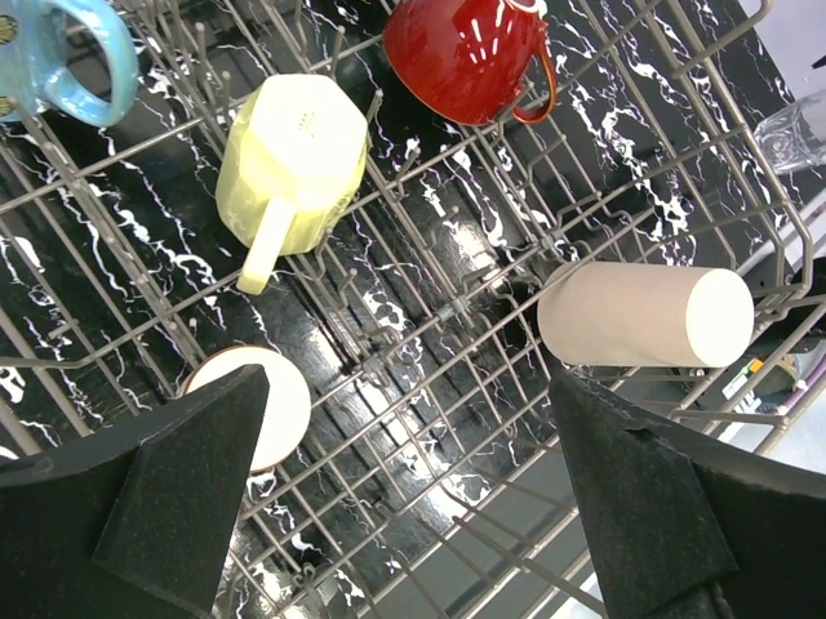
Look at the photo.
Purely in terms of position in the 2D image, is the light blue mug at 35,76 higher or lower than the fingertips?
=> higher
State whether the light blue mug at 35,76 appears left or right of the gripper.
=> left
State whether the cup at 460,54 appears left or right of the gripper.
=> right
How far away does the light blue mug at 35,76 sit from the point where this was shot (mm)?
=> 272
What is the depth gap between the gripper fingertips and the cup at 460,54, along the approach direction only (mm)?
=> 277
